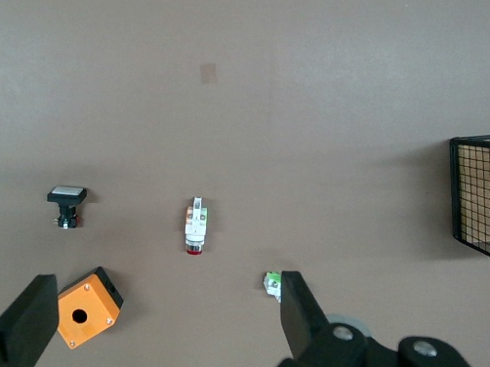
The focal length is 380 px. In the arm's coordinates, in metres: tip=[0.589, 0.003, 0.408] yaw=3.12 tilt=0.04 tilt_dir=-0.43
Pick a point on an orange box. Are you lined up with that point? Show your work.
Orange box: pixel (89, 305)
Going straight down, the gripper lands at: (198, 159)
Gap right in the picture ≈ -0.156 m
Gap up in the picture ≈ -0.196 m
Picture right, in the arm's axes = (cos(yaw), sin(yaw)) = (cos(3.12), sin(3.12)) = (-1.000, 0.022)
Picture up, in the arm's axes = (-sin(yaw), cos(yaw)) = (-0.022, -1.000)
Move = gap right × picture right + gap up × picture up = -0.156 × (-1.000, 0.022) + (-0.196) × (-0.022, -1.000) = (0.160, 0.193) m
Goal = tip + move = (0.589, 0.003) + (0.160, 0.193) = (0.749, 0.196) m
Distance to move = √(0.160² + 0.193²) = 0.251 m
Lined up (within 0.02 m)? 0.251 ≥ 0.02, so no
